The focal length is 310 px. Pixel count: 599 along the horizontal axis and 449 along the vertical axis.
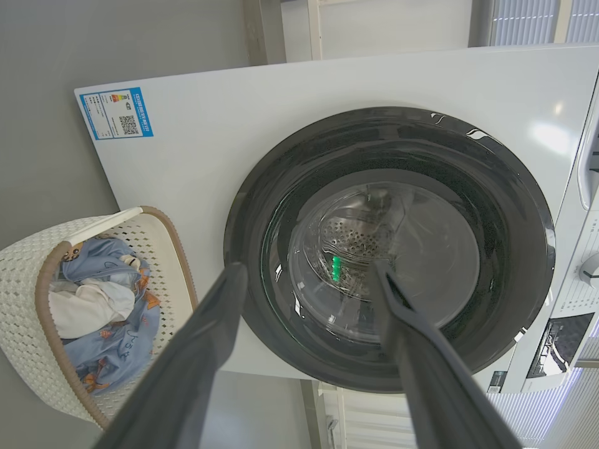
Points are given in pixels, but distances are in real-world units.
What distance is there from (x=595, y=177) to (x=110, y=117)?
25.02 inches

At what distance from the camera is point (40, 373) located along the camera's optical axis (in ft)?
1.146

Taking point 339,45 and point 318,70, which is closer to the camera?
point 318,70

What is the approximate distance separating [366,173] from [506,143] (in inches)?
6.46

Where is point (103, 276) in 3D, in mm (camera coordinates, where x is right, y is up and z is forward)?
(-273, -73, 440)

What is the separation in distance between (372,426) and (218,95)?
7.624 feet

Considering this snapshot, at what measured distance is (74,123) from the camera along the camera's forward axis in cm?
46.6

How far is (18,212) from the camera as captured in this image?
0.395 metres

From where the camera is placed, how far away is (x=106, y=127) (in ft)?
1.496

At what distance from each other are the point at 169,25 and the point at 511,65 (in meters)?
0.679

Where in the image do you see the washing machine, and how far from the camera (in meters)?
[291,125], 0.386 meters

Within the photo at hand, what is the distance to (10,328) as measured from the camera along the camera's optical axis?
0.334m

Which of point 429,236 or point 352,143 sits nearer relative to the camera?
point 352,143

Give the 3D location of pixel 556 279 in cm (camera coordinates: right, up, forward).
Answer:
(35.7, -7.8, 40.2)

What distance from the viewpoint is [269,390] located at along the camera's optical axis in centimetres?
129.1

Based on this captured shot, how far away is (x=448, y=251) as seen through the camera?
45.0cm

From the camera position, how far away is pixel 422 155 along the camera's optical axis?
0.359 meters

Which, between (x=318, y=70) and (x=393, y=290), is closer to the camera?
(x=393, y=290)
